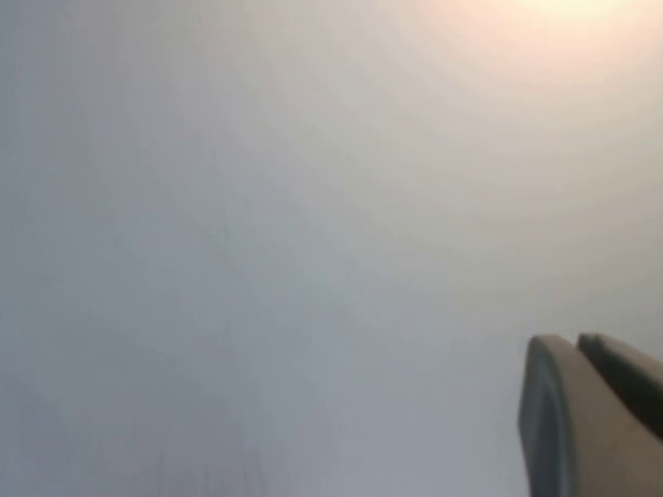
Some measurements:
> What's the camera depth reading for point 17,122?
76.5 centimeters
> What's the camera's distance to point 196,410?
75.5 centimeters
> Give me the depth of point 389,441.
76.4 centimeters
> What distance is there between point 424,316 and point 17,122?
53.4 centimeters
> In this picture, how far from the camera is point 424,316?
77.6 centimeters
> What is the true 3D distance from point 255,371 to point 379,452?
17.5 centimeters
